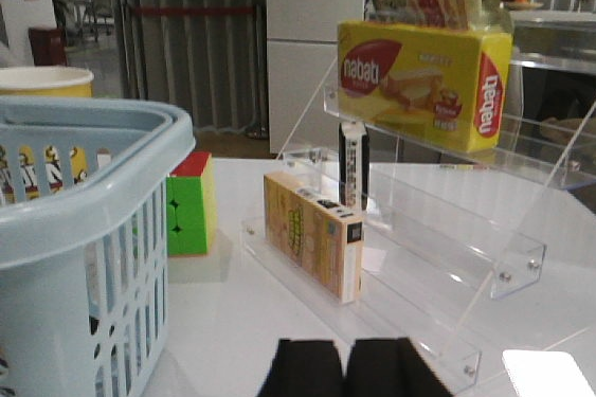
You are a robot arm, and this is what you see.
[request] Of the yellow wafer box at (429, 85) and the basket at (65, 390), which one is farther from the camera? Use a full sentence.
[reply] In terms of distance to the camera, between the basket at (65, 390) and the yellow wafer box at (429, 85) the larger belongs to the yellow wafer box.
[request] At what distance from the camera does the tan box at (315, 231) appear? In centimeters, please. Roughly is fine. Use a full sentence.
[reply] The estimated depth of the tan box at (315, 231) from the camera is 49 cm.
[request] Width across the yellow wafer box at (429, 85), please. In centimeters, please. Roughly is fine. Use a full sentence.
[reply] Side to side, the width of the yellow wafer box at (429, 85) is about 10 cm.
